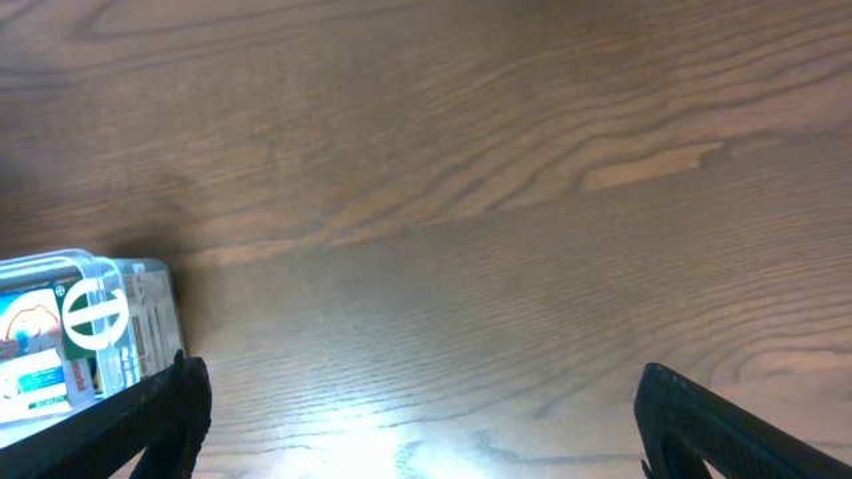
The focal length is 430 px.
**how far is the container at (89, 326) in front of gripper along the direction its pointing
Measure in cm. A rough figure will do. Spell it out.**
twenty-one centimetres

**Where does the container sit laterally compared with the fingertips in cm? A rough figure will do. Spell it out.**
twenty-seven centimetres left

